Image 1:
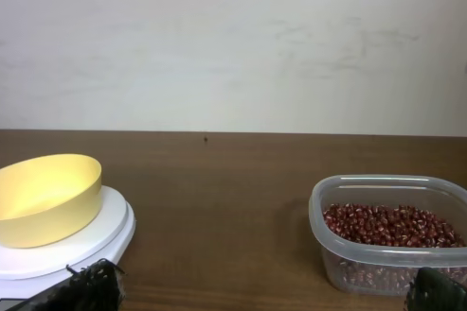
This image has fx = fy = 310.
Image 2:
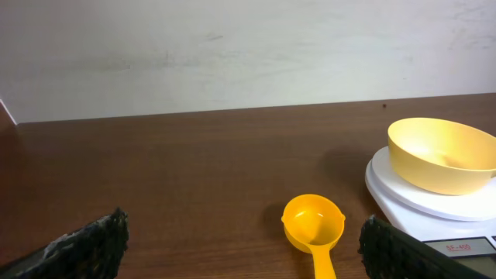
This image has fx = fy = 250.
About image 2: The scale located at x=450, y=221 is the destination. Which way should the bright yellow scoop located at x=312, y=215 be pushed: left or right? right
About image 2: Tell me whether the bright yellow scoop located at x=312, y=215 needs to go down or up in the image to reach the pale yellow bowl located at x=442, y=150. up
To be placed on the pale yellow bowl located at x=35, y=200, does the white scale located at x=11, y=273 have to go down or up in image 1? up
